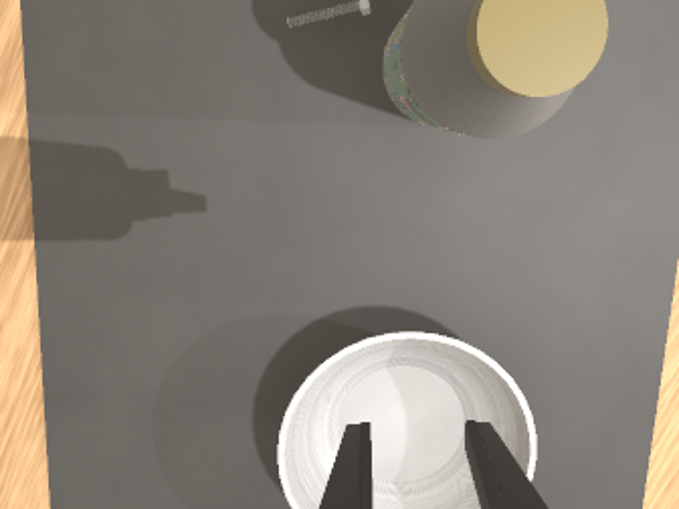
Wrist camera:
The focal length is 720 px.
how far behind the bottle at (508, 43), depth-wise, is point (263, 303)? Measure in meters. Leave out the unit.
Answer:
0.183
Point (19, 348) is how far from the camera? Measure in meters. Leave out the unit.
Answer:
0.353
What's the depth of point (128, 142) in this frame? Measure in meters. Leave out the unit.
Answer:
0.331
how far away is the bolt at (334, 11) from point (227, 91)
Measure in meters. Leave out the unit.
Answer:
0.059
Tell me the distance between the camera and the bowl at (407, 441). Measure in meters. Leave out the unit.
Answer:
0.356
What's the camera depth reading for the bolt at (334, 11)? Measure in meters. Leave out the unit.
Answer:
0.313
